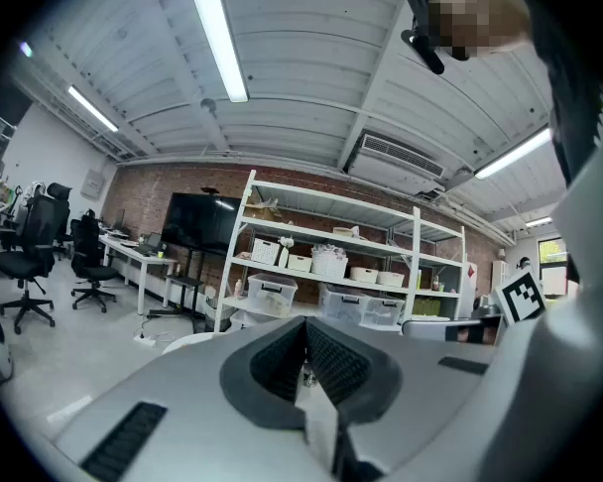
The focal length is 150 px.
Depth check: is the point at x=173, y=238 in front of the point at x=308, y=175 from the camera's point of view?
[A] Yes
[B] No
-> A
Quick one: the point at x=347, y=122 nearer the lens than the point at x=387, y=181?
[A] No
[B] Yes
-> B
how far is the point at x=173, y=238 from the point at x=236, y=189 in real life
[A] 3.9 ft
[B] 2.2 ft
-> A
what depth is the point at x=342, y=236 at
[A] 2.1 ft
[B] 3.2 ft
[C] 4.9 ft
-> C
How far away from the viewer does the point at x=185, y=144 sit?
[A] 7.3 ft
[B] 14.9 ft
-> A
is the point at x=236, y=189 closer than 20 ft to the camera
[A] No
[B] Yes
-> B
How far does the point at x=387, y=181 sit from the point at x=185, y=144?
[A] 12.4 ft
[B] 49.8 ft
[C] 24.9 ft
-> A
